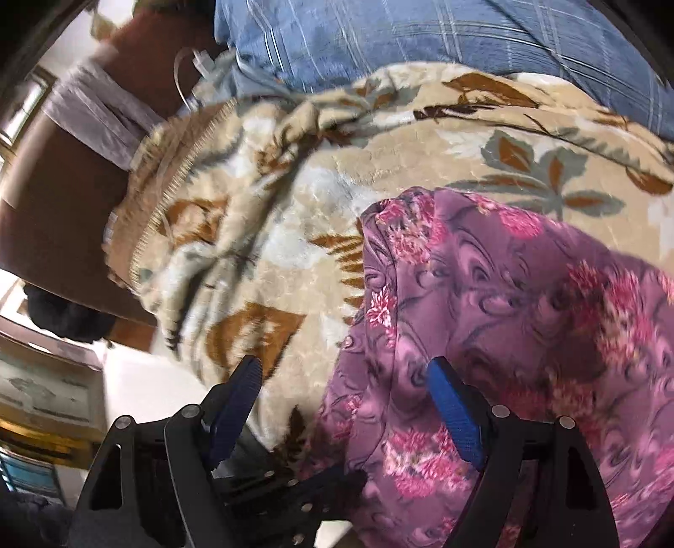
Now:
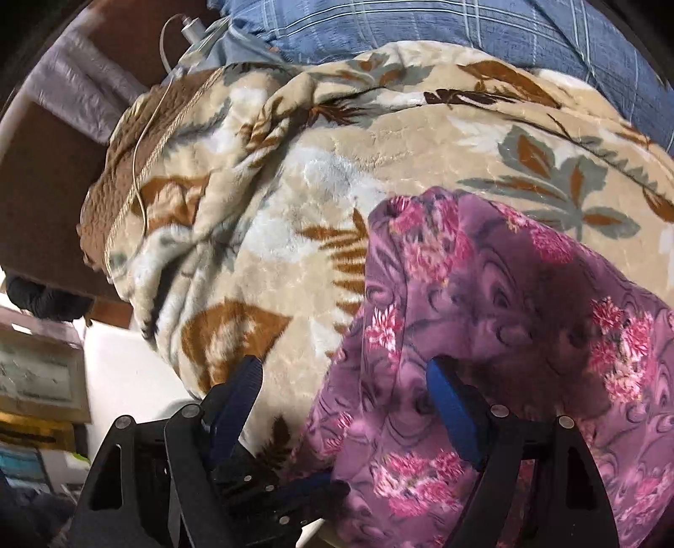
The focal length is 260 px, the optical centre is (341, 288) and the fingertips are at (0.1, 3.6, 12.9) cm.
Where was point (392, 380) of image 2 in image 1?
[392, 355]
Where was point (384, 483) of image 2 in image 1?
[389, 460]
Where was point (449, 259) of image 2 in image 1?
[429, 243]
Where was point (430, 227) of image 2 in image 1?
[410, 217]
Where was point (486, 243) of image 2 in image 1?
[460, 226]
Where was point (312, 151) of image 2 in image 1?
[318, 171]
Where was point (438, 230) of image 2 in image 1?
[417, 219]
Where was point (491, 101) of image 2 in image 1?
[472, 110]
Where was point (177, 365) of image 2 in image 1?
[201, 370]
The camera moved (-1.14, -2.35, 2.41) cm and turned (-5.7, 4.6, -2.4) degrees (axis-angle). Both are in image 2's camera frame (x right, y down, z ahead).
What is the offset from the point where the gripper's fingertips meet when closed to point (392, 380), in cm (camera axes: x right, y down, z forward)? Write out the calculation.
Same point in image 1: (392, 355)
Lens distortion: small
Corrected for the turn = (392, 355) rotated by (5.7, -4.6, 2.4) degrees = (368, 329)
Parallax in y = 329 - 380 = -51 px
Pixels from centre = 329 - 288 = 41 px
Depth = (focal length * move down - pixels from centre * move ahead) / parallax = (260 * (-2.35) - 41 * 2.41) / (-51) = (-611 - 98.81) / (-51) = -709.81 / (-51) = 13.9 cm
Right of the camera ≈ 2.9 cm
Down from the camera ≈ 5.2 cm
Offset = (right, down, depth) - fingertips = (2.9, 5.2, 13.9) - (0.1, 3.6, 12.9) = (2.8, 1.6, 1.0) cm
If I closed now, would that point be between the fingertips? maybe
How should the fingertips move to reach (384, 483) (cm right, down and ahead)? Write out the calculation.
Same point in image 1: (389, 460)
Lens distortion: too large to triangulate
Depth ≈ 12.3 cm
Right of the camera ≈ 2.6 cm
Down from the camera ≈ 11.8 cm
Offset = (right, down, depth) - fingertips = (2.6, 11.8, 12.3) - (0.1, 3.6, 12.9) = (2.5, 8.2, -0.6) cm
If I closed now, would that point be between the fingertips? no
